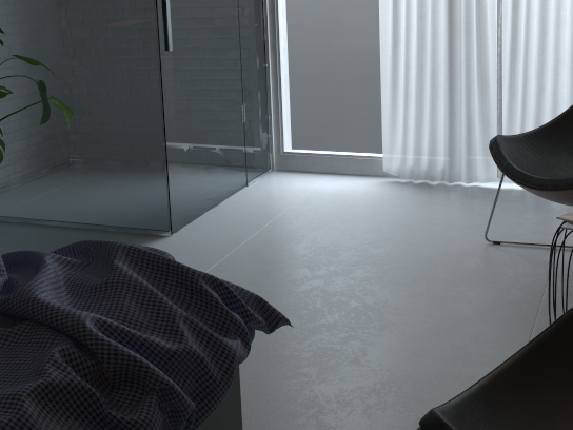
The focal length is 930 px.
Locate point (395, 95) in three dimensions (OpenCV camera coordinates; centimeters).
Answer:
(57, -62, 478)

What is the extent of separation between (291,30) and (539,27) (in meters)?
1.36

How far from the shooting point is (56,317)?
1778mm

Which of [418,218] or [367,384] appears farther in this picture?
[418,218]

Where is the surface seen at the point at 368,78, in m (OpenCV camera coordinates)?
(0.44, -0.73, 4.97)

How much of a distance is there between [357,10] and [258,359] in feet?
8.15

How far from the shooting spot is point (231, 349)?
196 cm

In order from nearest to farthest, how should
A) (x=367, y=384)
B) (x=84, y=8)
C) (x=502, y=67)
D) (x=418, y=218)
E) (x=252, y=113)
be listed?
(x=367, y=384) → (x=84, y=8) → (x=418, y=218) → (x=502, y=67) → (x=252, y=113)

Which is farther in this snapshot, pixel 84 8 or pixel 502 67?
pixel 502 67

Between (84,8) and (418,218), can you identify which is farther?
(418,218)

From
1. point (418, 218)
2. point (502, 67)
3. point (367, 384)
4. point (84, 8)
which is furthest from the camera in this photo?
point (502, 67)

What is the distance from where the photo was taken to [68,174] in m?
4.33

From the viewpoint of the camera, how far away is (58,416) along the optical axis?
164 centimetres

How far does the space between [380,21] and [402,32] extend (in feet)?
0.41

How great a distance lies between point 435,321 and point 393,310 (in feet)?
0.56

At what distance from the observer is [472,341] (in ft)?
9.99

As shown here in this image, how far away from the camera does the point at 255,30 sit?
16.1ft

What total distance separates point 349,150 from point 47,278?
3.32 m

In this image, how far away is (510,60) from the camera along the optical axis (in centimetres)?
453

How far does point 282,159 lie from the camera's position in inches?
206

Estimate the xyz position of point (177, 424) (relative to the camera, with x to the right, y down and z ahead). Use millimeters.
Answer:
(-207, 394, 1818)

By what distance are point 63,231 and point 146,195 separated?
1.50 ft

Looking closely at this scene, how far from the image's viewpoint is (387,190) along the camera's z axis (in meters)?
4.78
